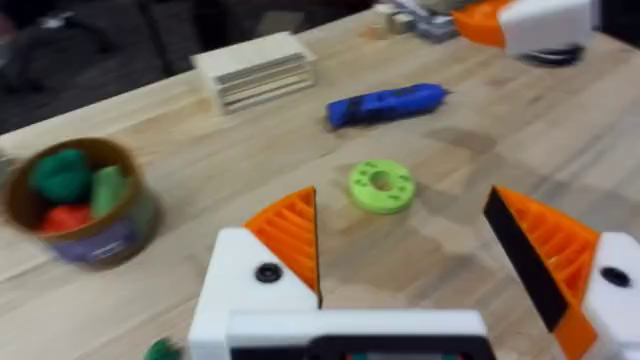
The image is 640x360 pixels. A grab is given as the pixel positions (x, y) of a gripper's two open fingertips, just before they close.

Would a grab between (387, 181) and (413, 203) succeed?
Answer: No

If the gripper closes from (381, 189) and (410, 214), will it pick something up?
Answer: Yes

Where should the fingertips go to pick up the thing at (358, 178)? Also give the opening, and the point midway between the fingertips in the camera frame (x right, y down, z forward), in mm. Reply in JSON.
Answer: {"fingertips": [[375, 222], [378, 186]], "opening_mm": 61, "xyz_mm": [82, 28, 501]}

